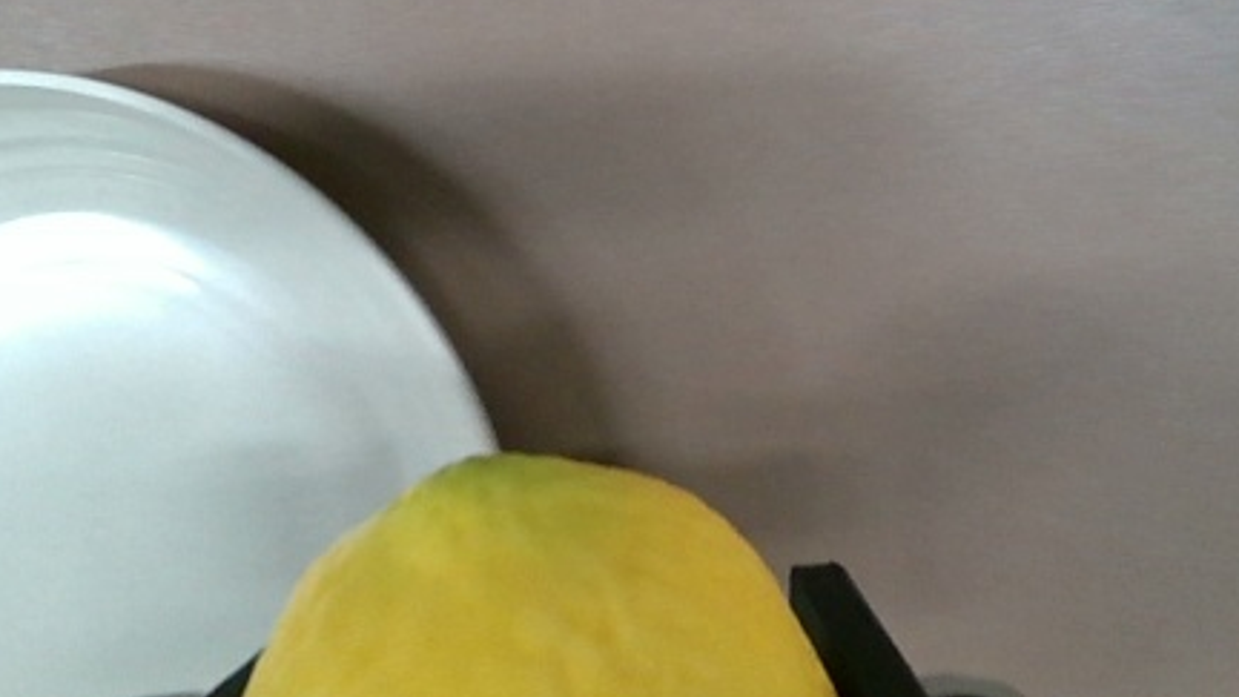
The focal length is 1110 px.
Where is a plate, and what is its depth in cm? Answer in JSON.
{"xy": [84, 374], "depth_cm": 22.6}
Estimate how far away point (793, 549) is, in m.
0.216
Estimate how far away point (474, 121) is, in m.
0.214
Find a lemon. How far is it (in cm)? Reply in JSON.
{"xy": [543, 669], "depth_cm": 9.7}
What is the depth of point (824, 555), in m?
0.216
